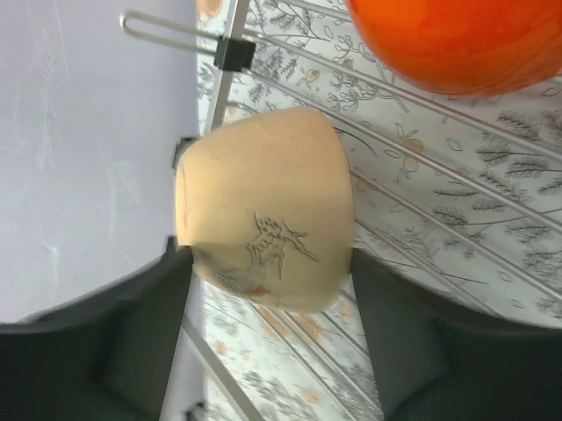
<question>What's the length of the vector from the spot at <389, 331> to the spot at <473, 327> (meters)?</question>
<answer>0.036 m</answer>
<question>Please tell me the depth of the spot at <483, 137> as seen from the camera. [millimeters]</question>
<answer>180 mm</answer>
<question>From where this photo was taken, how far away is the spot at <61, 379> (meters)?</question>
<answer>0.062 m</answer>
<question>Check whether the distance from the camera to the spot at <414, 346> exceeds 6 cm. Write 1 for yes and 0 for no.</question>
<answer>1</answer>
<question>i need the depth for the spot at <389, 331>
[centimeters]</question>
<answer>9.9 cm</answer>
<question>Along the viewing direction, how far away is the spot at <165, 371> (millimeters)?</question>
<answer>116 mm</answer>
